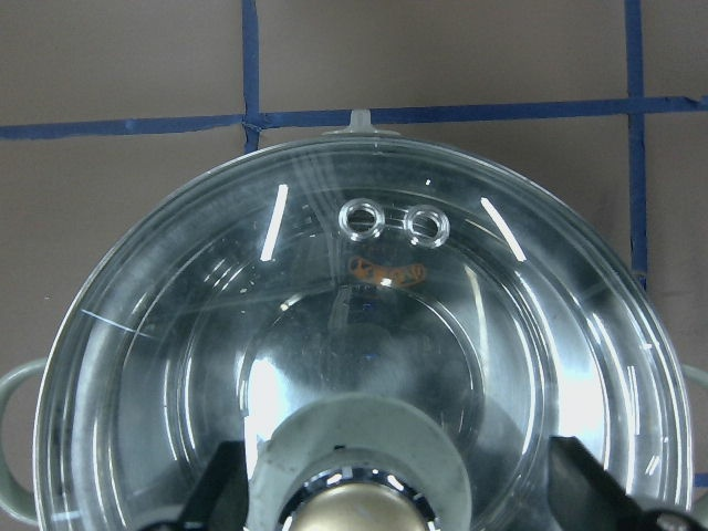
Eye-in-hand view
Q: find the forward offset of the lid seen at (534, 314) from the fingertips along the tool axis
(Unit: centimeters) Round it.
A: Around 9 centimeters
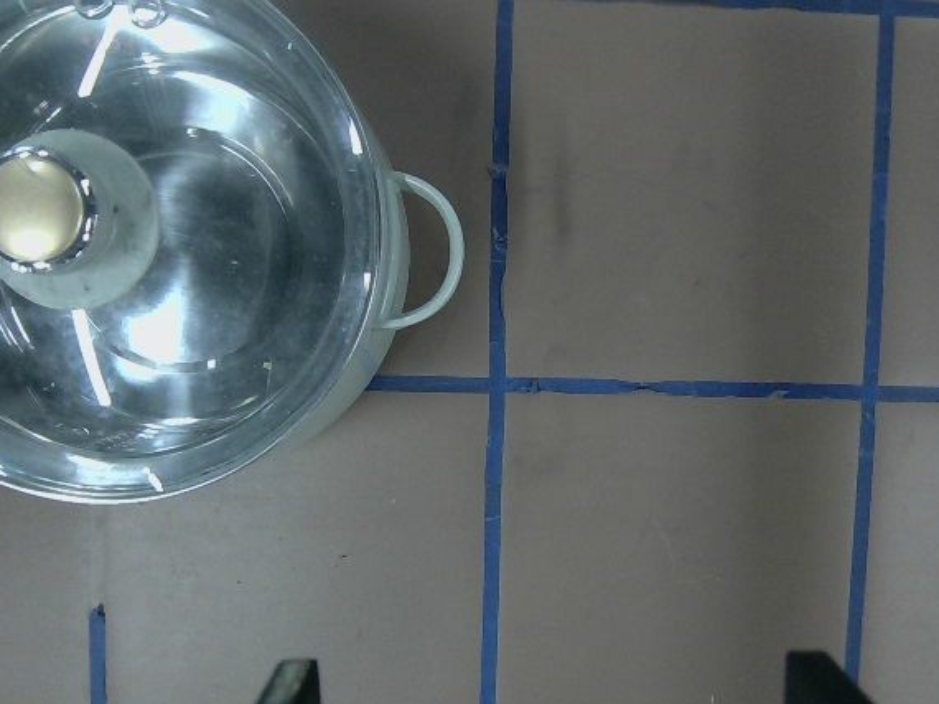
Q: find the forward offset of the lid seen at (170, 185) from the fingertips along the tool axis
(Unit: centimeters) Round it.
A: Around 26 centimeters
